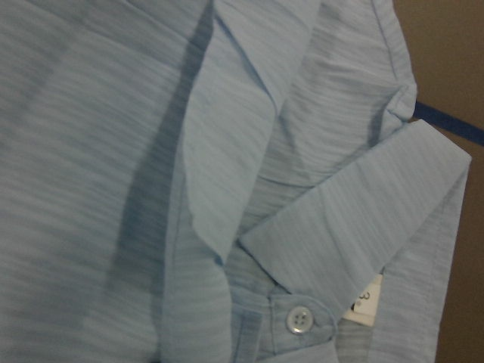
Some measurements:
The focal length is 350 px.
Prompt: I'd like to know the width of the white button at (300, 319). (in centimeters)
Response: Approximately 1.3 centimeters.

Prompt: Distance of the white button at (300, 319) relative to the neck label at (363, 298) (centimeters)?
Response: Approximately 3.5 centimeters.

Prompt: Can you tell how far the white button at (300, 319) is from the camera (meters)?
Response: Approximately 0.161 meters.

